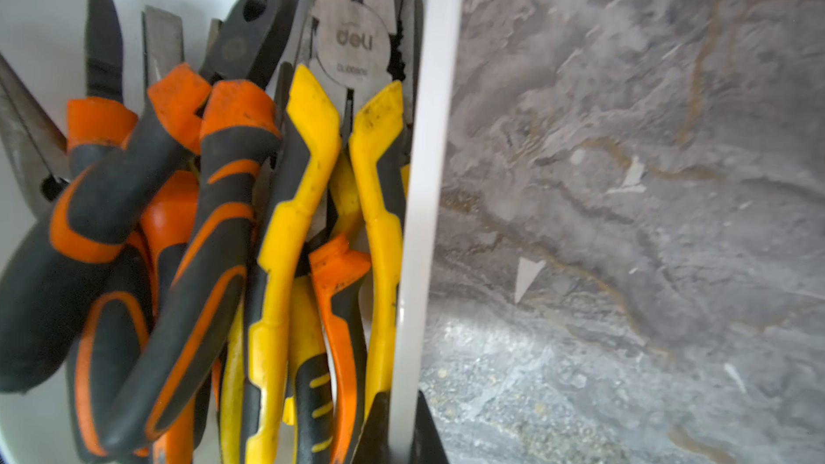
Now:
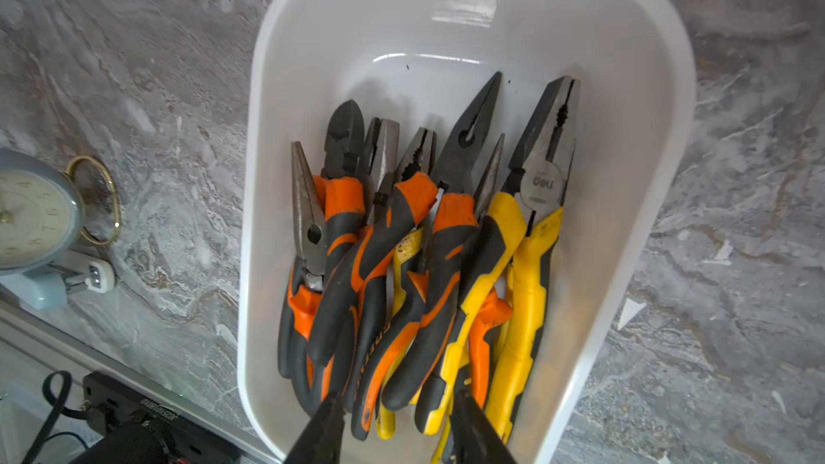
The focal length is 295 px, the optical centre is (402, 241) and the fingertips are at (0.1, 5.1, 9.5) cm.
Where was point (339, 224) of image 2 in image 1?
[74, 164]
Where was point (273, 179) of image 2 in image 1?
out of view
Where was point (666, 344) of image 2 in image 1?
[579, 315]
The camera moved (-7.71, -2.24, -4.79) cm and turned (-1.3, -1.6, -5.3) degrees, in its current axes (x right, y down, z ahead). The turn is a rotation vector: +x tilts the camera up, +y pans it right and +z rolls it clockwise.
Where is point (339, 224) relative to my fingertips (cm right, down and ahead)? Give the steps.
Match in image 1: (74, 164)
Lens distortion: small
Corrected for the turn = (74, 164) rotated by (1.3, 1.6, 5.3) degrees = (98, 130)
Parallax in x = 98 - 339 = -241 px
Pixels from centre = 98 - 402 = -304 px
Depth = (focal length · move right - pixels from centre · move ahead) / parallax = (295 · (-7.71) - (-304) · (-4.79)) / (-241) = (-2274.45 - 1456.16) / (-241) = -3730.61 / (-241) = 15.5 cm
Right of the camera = (x - centre x) · depth / focal length = (339 - 402) · 15.5 / 295 = -3.3 cm
Down from the camera = (y - centre y) · depth / focal length = (224 - 241) · 15.5 / 295 = -0.9 cm
From the fingertips = (right, down, depth) - fingertips = (-3.3, -0.9, 15.5) - (0.1, 5.1, 9.5) = (-3.4, -6.0, 6.0) cm
Would the fingertips close on that exact spot? no
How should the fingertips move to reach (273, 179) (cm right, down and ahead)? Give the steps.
Match in image 1: out of view, so can't triangulate
Estimated depth ≈ 14.5 cm
Right of the camera ≈ -6.3 cm
Down from the camera ≈ -2.9 cm
From the fingertips = (right, down, depth) - fingertips = (-6.3, -2.9, 14.5) - (0.1, 5.1, 9.5) = (-6.4, -8.0, 5.0) cm
Would the fingertips close on that exact spot? no
